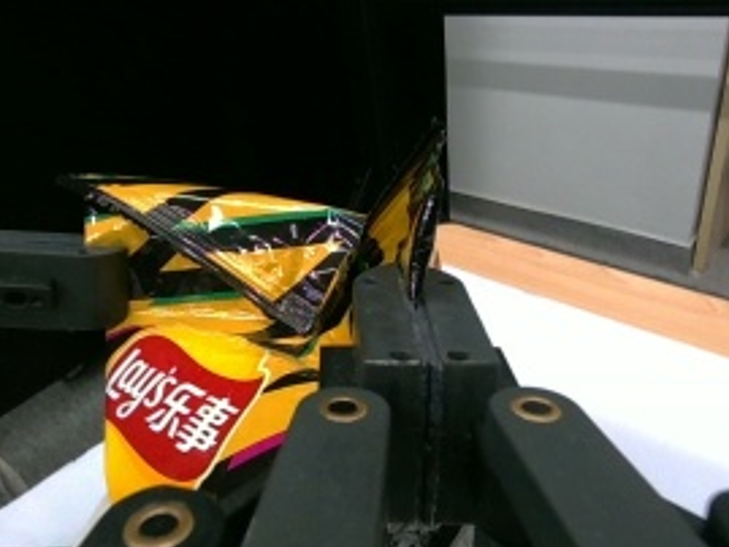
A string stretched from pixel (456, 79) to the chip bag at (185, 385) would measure 63 in.
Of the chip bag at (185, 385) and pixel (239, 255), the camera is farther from pixel (239, 255).
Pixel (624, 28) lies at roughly 51 in from the camera.
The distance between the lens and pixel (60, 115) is 45 in.
